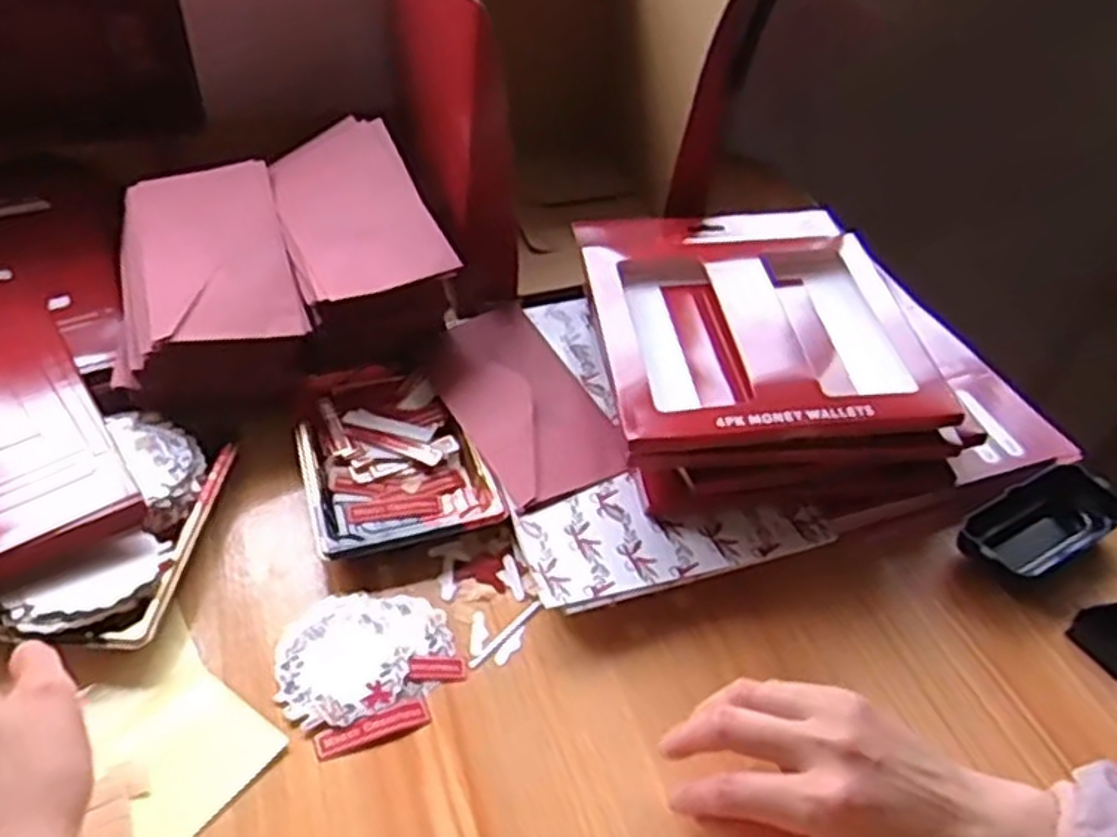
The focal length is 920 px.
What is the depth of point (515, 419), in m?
0.61
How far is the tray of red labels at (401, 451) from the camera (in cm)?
60.0
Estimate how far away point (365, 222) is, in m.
0.64
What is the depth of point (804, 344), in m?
0.59
